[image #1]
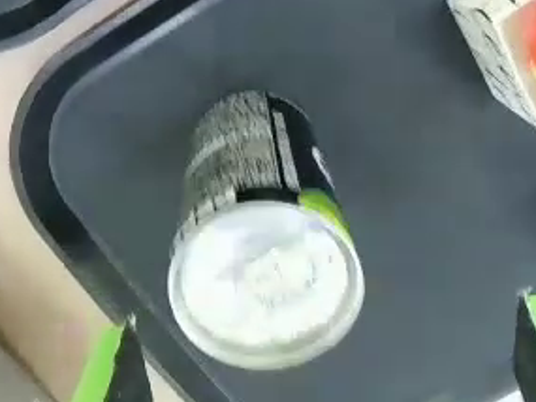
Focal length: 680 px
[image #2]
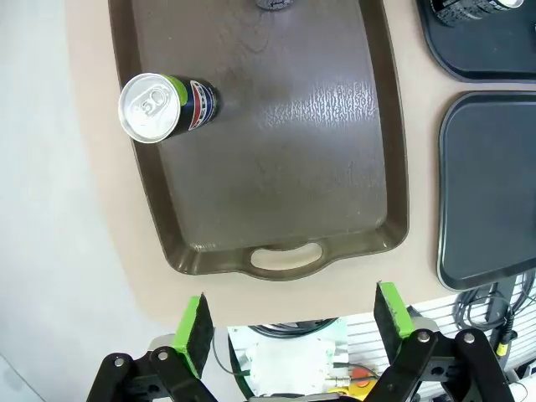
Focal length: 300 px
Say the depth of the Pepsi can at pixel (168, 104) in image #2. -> Measured from the camera, the Pepsi can at pixel (168, 104) in image #2 is 195 mm away.
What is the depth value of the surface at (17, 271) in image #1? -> The distance from the camera to the surface at (17, 271) in image #1 comes out to 308 mm.
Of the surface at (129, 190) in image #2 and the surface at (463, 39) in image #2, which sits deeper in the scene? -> When the surface at (129, 190) in image #2 and the surface at (463, 39) in image #2 are compared by camera distance, the farther is the surface at (129, 190) in image #2.
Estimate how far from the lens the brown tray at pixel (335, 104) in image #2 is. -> The distance between the lens and the brown tray at pixel (335, 104) in image #2 is 297 mm.
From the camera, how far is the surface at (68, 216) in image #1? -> The surface at (68, 216) in image #1 is at a depth of 294 mm.
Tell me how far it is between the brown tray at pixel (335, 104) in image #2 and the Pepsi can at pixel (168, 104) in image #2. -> Measured in 3D, the distance from the brown tray at pixel (335, 104) in image #2 to the Pepsi can at pixel (168, 104) in image #2 is 176 mm.
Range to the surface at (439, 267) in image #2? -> The surface at (439, 267) in image #2 appears at a camera distance of 358 mm.
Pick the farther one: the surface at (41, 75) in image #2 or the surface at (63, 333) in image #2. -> Comparing how far the surface at (41, 75) in image #2 and the surface at (63, 333) in image #2 are from the camera, the farther is the surface at (63, 333) in image #2.
